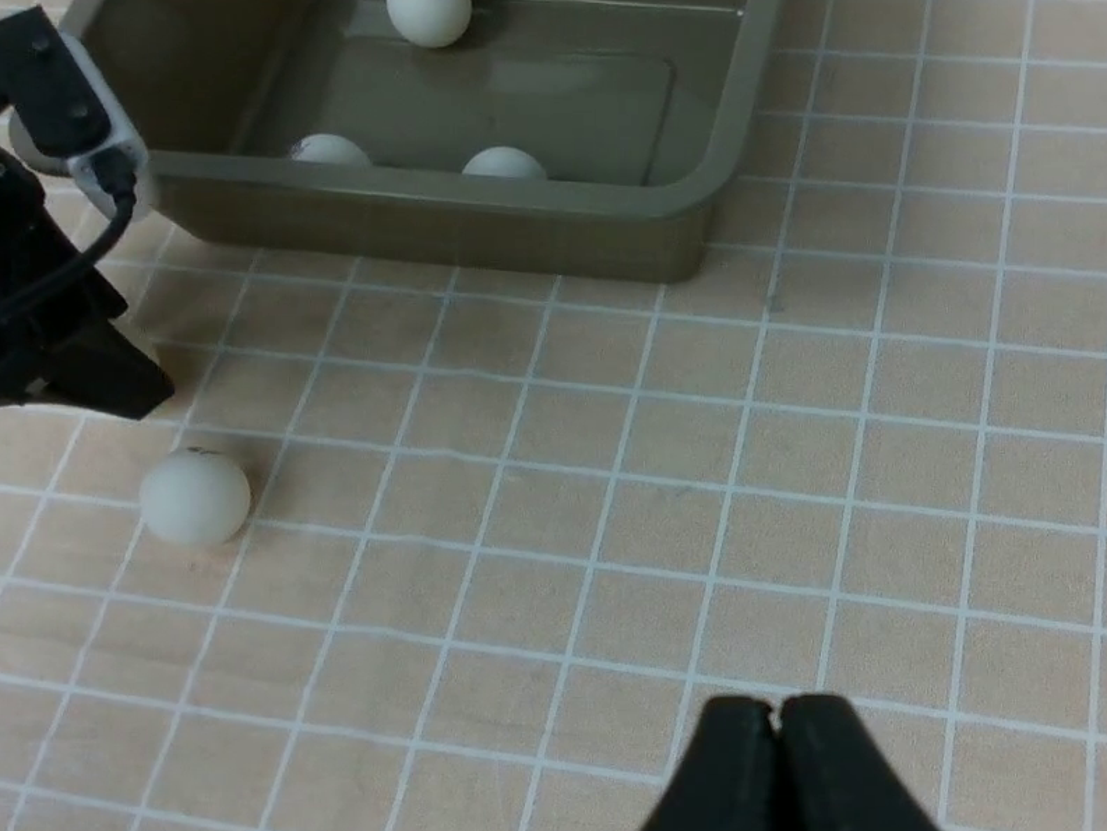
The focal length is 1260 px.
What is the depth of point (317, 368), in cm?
55.3
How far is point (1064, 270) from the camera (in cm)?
53.6
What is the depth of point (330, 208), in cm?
52.7
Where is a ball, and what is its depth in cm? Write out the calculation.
Location: (194, 485)
Edges: (195, 447), (195, 546)
Size in the image = 546 - 447 = 99 px
True size ≈ 3.9 cm
Distance from the camera = focal length × true size / size in the image = 1260 × 3.9 / 99 = 49.6 cm
